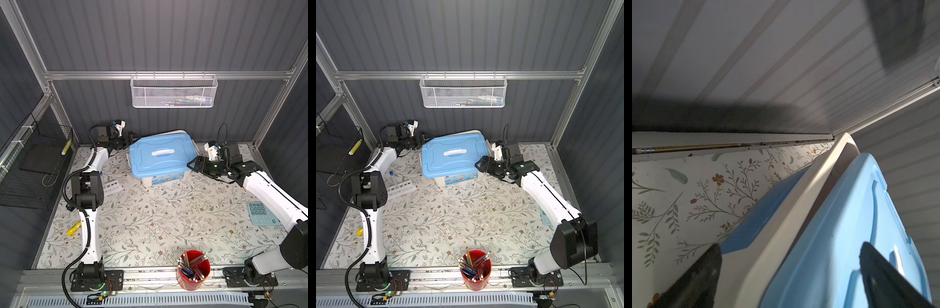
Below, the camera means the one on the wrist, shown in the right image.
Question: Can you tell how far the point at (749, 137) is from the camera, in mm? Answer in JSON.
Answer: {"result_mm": 389}

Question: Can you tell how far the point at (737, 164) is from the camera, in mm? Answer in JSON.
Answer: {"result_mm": 317}

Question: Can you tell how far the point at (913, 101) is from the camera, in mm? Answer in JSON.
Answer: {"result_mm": 670}

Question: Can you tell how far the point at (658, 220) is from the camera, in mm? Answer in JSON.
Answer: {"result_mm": 203}

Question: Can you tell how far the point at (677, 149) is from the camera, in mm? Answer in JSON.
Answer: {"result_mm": 263}

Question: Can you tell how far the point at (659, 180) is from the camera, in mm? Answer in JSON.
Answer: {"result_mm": 217}

